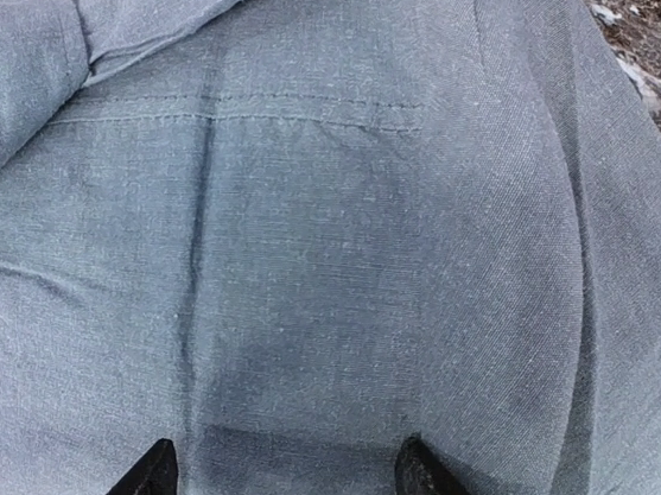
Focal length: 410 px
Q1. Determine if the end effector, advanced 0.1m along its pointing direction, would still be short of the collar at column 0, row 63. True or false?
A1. false

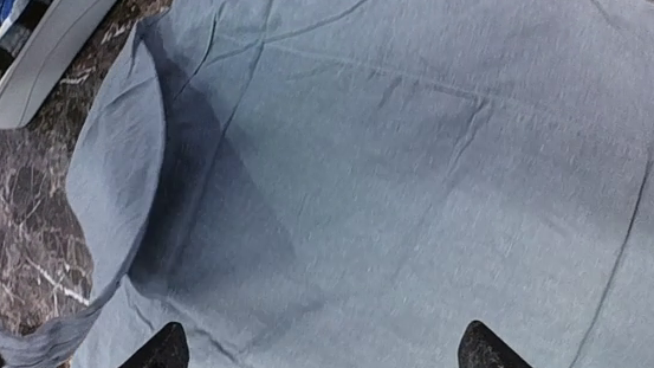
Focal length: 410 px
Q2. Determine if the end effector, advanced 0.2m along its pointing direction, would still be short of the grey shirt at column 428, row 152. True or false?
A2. false

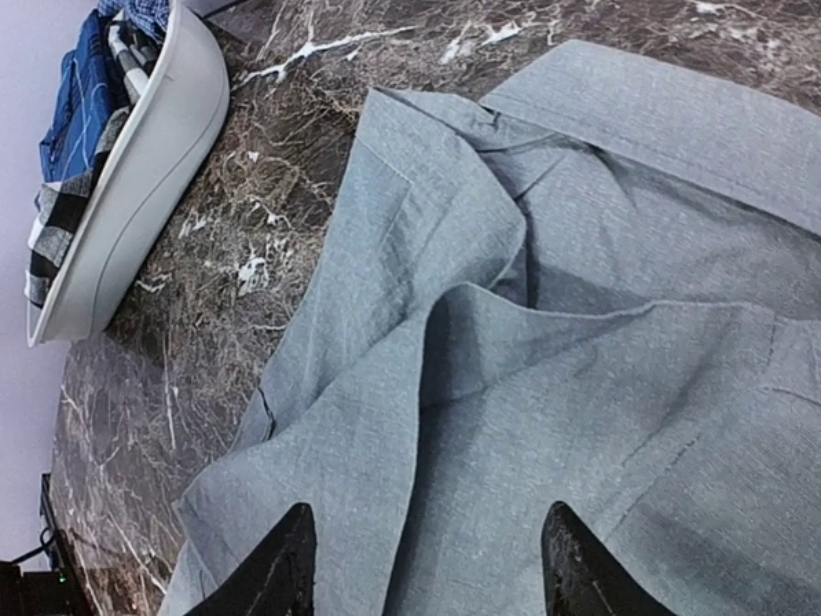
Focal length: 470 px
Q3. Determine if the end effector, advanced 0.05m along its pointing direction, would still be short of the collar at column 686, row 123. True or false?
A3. true

